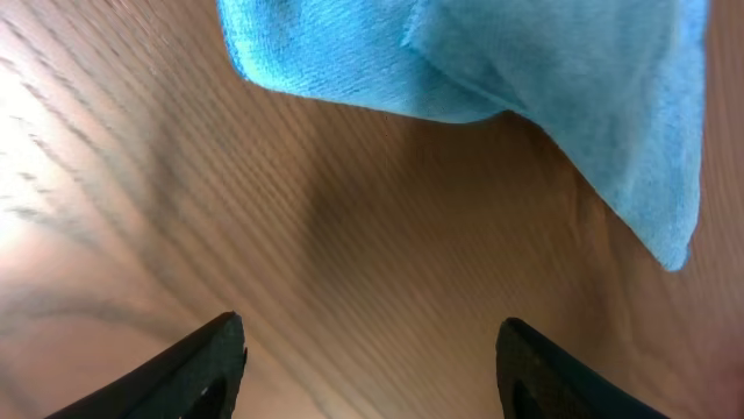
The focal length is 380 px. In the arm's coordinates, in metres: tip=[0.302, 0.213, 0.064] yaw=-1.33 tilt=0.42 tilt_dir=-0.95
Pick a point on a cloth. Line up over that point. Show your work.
Cloth: at (589, 64)
Spot straight below the gripper: (301, 245)
Error right in the image ≈ 0.124 m
Error up in the image ≈ 0.077 m
Image right, in the arm's axes = (cos(yaw), sin(yaw)) = (cos(-1.33), sin(-1.33)) = (0.238, -0.971)
Image up, in the arm's axes = (-sin(yaw), cos(yaw)) = (0.971, 0.238)
Move = error right × image right + error up × image up = 0.124 × (0.238, -0.971) + 0.077 × (0.971, 0.238) = (0.104, -0.102) m
Target = tip + move = (0.302, 0.213) + (0.104, -0.102) = (0.406, 0.111) m
Length of the move = √(0.104² + (-0.102)²) = 0.146 m
Lined up already (within 0.02 m)? 0.146 ≥ 0.02, so no
